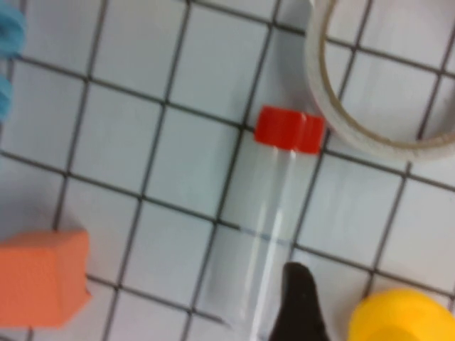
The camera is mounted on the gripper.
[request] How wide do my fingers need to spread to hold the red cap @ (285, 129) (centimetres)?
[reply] 1.6 cm
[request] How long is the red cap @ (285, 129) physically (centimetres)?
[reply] 2.8 cm
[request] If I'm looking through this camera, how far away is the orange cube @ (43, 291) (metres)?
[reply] 0.186 m
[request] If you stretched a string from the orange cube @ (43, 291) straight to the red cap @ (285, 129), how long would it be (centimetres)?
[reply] 12.4 cm
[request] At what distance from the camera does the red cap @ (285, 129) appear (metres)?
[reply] 0.177 m
